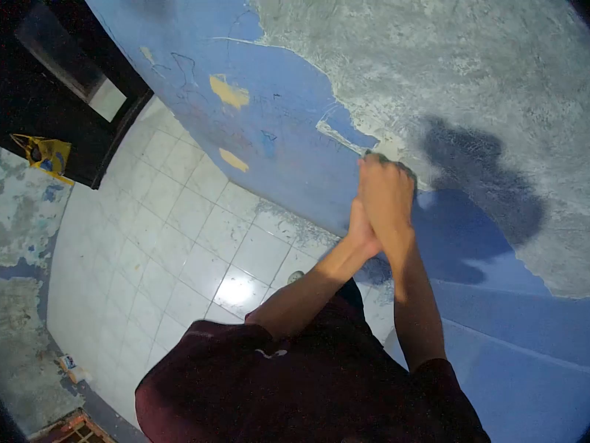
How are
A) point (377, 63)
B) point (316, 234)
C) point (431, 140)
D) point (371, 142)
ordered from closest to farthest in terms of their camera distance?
point (377, 63)
point (431, 140)
point (371, 142)
point (316, 234)

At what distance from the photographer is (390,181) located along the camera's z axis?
0.281 m

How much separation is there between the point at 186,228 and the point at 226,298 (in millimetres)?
561

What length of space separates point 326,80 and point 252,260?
1300 millimetres

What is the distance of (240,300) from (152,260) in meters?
0.736

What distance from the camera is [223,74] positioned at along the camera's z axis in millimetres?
348

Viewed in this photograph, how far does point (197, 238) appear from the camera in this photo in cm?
145.7

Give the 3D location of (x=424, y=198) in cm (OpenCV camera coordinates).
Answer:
(25.9, -4.8, 40.0)

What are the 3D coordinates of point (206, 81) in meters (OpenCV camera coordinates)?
(-0.187, -0.294, 0.385)

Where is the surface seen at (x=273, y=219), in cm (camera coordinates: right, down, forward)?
(-13.7, -1.4, 145.7)

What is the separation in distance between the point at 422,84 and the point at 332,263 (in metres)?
0.295

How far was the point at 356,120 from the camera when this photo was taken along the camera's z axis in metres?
0.313

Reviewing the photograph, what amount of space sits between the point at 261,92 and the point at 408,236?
34.2 centimetres

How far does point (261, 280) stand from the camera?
1.415 metres

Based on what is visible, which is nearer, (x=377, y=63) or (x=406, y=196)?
(x=377, y=63)

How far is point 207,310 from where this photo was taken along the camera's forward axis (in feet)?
4.455

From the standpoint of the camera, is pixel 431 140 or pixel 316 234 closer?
pixel 431 140

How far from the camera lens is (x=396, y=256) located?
295 mm

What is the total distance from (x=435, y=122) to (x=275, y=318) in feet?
1.335

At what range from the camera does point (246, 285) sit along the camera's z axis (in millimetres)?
1406

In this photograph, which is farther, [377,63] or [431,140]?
[431,140]

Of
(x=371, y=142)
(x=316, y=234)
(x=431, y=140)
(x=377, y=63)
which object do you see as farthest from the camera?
(x=316, y=234)

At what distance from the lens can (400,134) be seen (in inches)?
11.25
